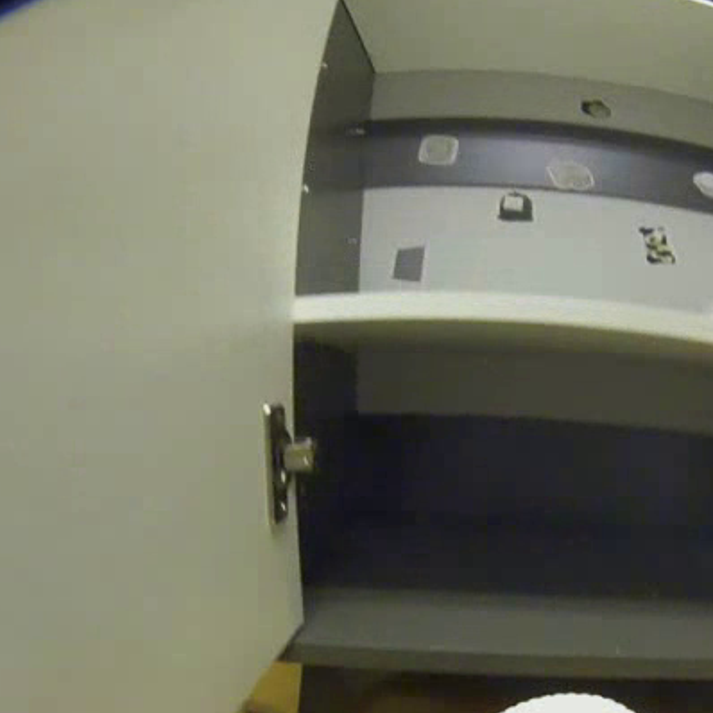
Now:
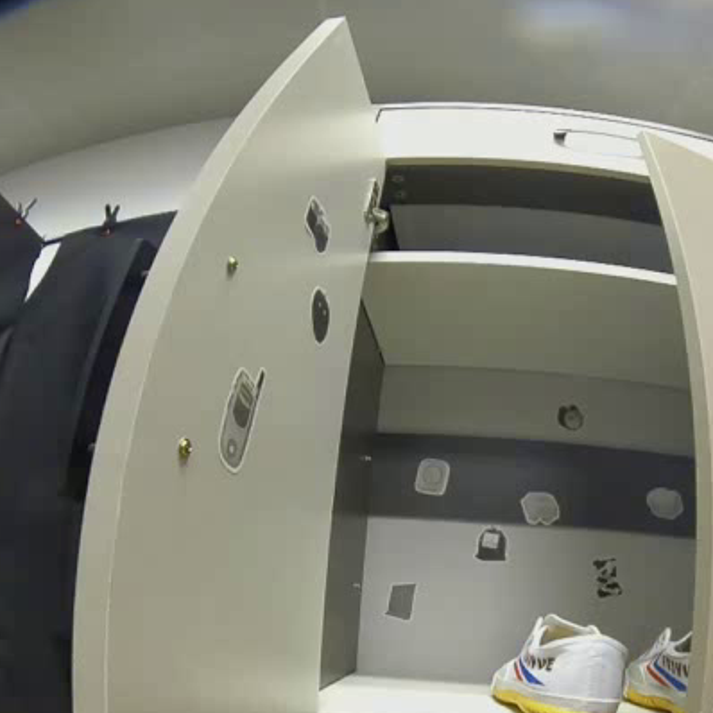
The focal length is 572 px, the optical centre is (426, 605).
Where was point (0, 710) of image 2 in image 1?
out of view
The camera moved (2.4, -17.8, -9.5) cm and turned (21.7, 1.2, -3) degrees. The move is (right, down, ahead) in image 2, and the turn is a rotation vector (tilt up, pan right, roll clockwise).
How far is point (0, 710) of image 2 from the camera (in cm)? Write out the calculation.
Same point in image 1: out of view, so can't triangulate
Depth by eye ≈ 86.2 cm
